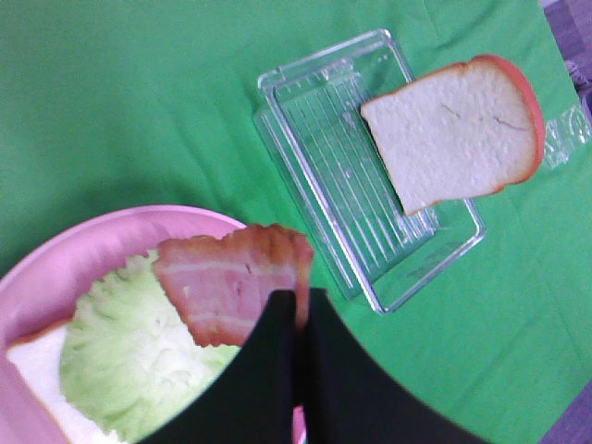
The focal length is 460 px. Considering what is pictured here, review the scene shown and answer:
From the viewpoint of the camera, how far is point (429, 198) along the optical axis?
383 millimetres

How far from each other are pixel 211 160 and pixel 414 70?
235 millimetres

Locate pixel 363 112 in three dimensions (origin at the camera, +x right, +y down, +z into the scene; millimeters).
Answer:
(61, -78, 400)

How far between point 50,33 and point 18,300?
0.17 m

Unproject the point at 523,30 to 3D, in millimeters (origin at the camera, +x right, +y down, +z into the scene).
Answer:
(272, -204, 547)

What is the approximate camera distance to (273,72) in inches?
12.73

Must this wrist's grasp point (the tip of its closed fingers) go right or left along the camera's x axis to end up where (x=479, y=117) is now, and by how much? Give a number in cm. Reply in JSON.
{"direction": "right", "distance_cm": 13.1}

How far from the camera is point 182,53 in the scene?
339 mm

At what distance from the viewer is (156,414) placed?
265mm

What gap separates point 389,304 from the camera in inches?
13.22

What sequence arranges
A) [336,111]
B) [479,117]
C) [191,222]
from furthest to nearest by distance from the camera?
[336,111]
[479,117]
[191,222]

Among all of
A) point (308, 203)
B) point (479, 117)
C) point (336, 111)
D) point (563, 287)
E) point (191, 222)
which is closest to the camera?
point (191, 222)

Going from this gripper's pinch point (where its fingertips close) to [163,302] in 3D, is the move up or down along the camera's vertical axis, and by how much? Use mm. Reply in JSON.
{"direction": "down", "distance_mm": 28}

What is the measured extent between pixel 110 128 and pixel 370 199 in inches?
8.49

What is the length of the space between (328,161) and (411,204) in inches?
3.31

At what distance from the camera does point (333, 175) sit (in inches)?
15.07

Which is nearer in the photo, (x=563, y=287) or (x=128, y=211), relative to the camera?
(x=128, y=211)

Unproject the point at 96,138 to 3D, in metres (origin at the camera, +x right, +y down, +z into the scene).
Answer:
(-0.129, -0.041, 0.300)

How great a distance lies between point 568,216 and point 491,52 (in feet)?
0.68

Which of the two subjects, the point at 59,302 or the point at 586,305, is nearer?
the point at 59,302

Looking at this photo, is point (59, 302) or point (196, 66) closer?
point (59, 302)

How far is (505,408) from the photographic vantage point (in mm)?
437

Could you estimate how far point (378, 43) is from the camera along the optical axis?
37.3 centimetres

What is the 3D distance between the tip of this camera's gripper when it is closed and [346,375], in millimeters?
44

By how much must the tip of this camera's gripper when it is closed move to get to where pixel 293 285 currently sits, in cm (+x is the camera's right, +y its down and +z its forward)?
(0.0, -1.0, 0.0)

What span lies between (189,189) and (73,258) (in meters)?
0.09

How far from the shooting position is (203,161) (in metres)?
0.33
